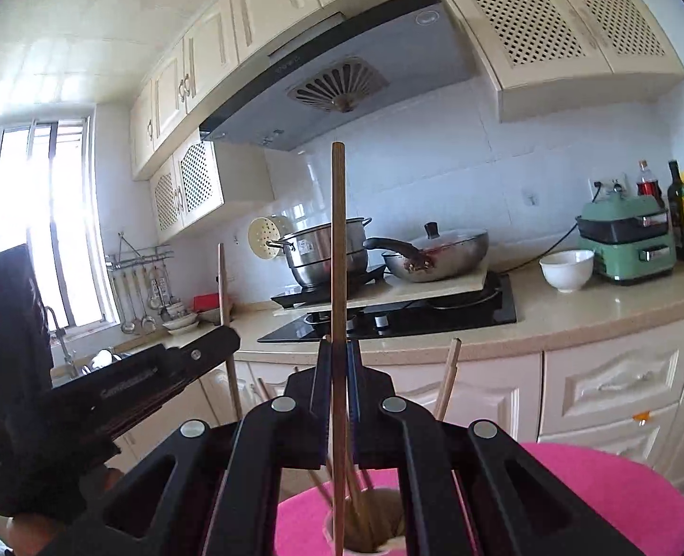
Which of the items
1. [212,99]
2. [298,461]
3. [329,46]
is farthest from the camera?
[212,99]

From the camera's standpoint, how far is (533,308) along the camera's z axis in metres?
0.540

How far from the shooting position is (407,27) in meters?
0.507

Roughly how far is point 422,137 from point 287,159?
647 mm

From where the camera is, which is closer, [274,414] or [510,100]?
[274,414]

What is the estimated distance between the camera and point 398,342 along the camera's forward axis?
2.034 feet

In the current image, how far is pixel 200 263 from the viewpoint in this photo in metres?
1.721

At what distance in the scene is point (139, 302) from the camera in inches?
53.19

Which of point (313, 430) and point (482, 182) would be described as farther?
point (482, 182)

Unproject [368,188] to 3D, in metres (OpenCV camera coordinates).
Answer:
(0.107, -0.357, 1.130)

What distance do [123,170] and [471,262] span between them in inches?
73.07

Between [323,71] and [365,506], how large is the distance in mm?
987

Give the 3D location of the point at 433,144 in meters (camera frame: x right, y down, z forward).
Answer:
(0.337, -0.488, 0.957)

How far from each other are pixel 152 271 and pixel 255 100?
1206mm

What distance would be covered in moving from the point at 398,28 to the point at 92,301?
5.988 ft

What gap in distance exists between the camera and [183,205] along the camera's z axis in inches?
50.74

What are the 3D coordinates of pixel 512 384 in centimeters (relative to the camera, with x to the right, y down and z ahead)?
(33.1, 20.7, 47.1)

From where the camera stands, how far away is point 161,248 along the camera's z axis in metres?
1.506

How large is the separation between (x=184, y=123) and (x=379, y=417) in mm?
1413

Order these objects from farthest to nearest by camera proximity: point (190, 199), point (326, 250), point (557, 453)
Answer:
point (190, 199), point (326, 250), point (557, 453)

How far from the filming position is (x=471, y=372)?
509mm

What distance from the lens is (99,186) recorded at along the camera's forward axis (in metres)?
1.181

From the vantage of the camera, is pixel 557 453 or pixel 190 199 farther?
pixel 190 199
